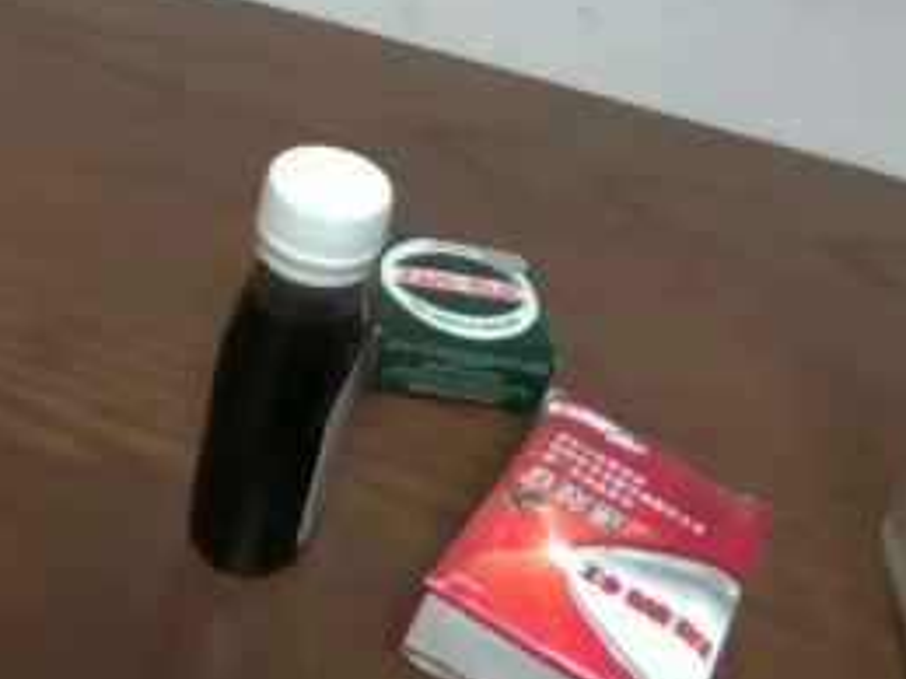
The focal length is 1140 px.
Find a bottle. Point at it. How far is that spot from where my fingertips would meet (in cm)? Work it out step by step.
Where the fingertips would meet: at (380, 622), depth ≈ 9.5 cm
Bottle: at (292, 351), depth ≈ 26.4 cm
Ahead = object depth - fingertip depth = 26.4 - 9.5 = 16.9 cm
Right of the fingertips ≈ -2.2 cm
Down from the fingertips ≈ -0.3 cm
Total distance = √(ahead² + right² + down²) = √(16.9² + (-2.2)² + (-0.3)²) = 17.0 cm
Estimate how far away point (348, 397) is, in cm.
28.4
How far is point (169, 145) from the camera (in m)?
0.481
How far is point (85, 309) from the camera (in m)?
0.379
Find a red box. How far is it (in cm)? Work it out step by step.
Position in the image: (571, 621)
Edge pixels: (474, 517), (719, 659)
Apparent span = √((719 - 474)² + (659 - 517)²) = 283 px
True span ≈ 6.7 cm
Distance from the camera = focal length · true span / apparent span = 1140 · 6.7 / 283 = 27.0 cm
